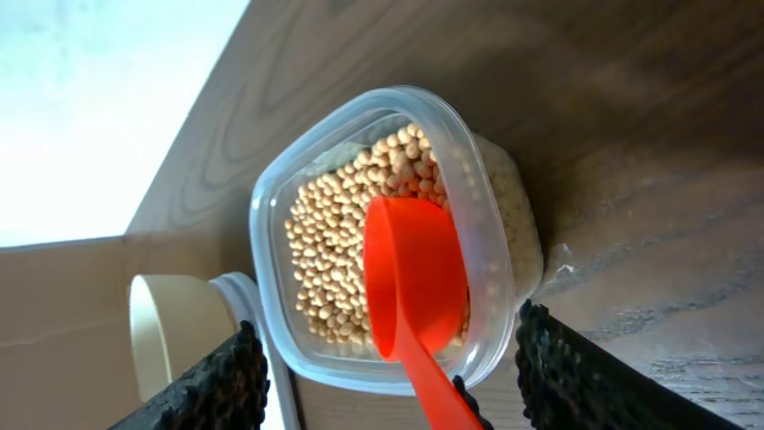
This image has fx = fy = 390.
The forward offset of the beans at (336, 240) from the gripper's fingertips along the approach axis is 11.5 centimetres.
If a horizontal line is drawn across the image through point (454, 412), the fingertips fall above it.
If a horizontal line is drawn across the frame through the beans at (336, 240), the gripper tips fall below it.
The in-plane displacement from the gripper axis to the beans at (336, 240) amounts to 2.4 centimetres to the left and 3.1 centimetres down.
